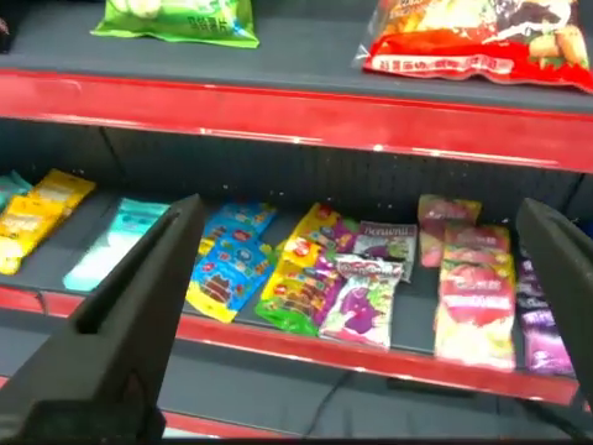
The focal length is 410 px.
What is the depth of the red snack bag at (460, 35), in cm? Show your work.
Actual size ≈ 16.0 cm
Edges: (372, 28), (586, 47)
Size in the image = √((586 - 372)² + (47 - 28)²) = 215 px
Distance from the camera = focal length × actual size / size in the image = 410 × 16.0 / 215 = 30.5 cm
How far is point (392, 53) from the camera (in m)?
0.322
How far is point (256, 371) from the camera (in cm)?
96.8
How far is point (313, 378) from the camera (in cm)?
95.7
